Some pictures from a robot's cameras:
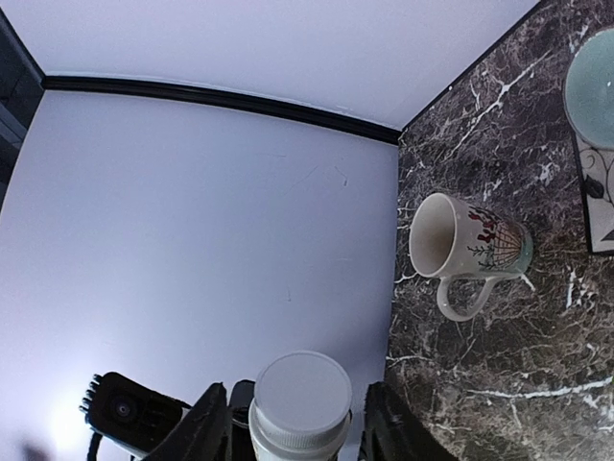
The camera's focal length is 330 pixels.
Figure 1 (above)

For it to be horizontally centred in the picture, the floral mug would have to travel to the left.
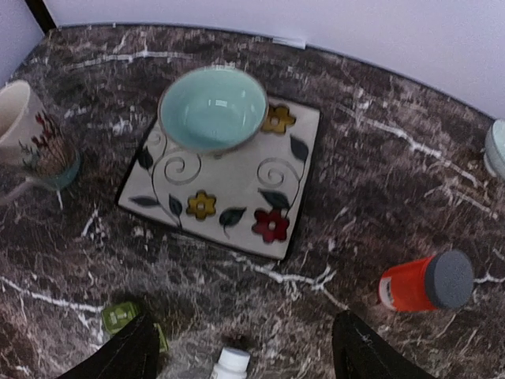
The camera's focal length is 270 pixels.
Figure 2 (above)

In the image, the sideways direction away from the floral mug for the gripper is right.
